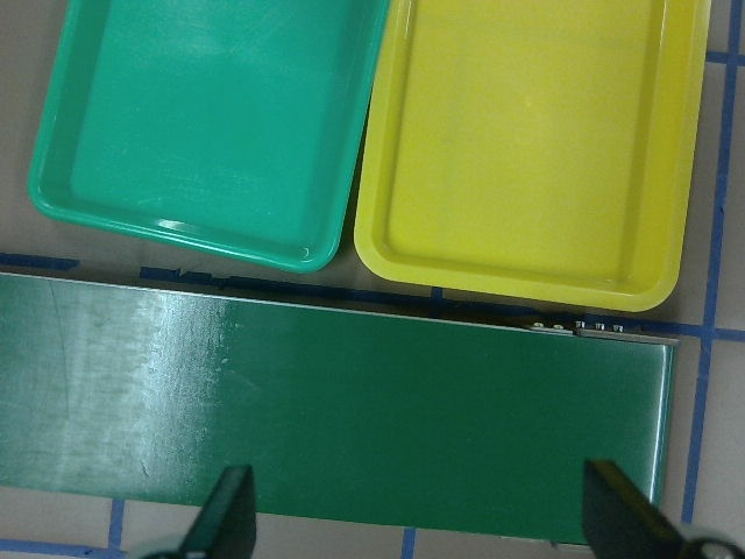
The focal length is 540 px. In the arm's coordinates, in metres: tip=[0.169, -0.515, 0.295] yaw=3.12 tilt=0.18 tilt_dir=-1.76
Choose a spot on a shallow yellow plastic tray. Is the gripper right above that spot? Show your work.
Shallow yellow plastic tray: at (531, 128)
Spot straight below the gripper: (384, 382)
Error right in the picture ≈ 0.131 m
Error up in the picture ≈ 0.202 m
Picture right, in the arm's axes = (cos(yaw), sin(yaw)) = (cos(3.12), sin(3.12)) = (-1.000, 0.022)
Picture up, in the arm's axes = (-sin(yaw), cos(yaw)) = (-0.022, -1.000)
Move = error right × picture right + error up × picture up = 0.131 × (-1.000, 0.022) + 0.202 × (-0.022, -1.000) = (-0.135, -0.199) m
Goal = tip + move = (0.169, -0.515) + (-0.135, -0.199) = (0.034, -0.714) m
Distance to move = √((-0.135)² + (-0.199)²) = 0.240 m
Lined up (within 0.02 m)? 0.240 ≥ 0.02, so no
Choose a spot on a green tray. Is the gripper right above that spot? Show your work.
Green tray: at (203, 122)
Spot straight below the gripper: (384, 382)
Error right in the picture ≈ -0.143 m
Error up in the picture ≈ 0.210 m
Picture right, in the arm's axes = (cos(yaw), sin(yaw)) = (cos(3.12), sin(3.12)) = (-1.000, 0.022)
Picture up, in the arm's axes = (-sin(yaw), cos(yaw)) = (-0.022, -1.000)
Move = error right × picture right + error up × picture up = -0.143 × (-1.000, 0.022) + 0.210 × (-0.022, -1.000) = (0.138, -0.213) m
Goal = tip + move = (0.169, -0.515) + (0.138, -0.213) = (0.307, -0.728) m
Distance to move = √(0.138² + (-0.213)²) = 0.254 m
Lined up (within 0.02 m)? 0.254 ≥ 0.02, so no
